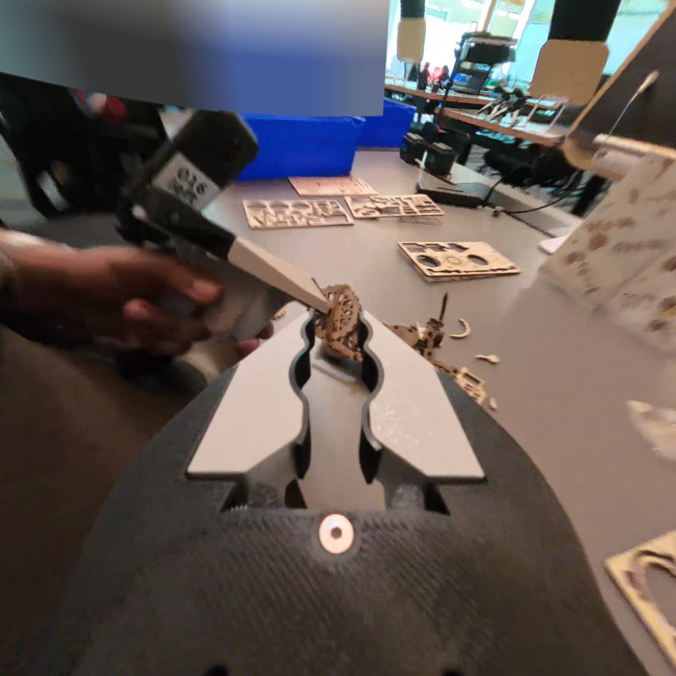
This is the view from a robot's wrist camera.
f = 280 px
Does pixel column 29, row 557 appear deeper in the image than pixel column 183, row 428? yes
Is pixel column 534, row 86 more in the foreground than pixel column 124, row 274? no
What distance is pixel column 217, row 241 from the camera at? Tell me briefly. It's roughly 0.158 metres from the lens.
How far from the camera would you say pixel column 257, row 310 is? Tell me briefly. The camera is 0.189 metres from pixel column 257, row 310.
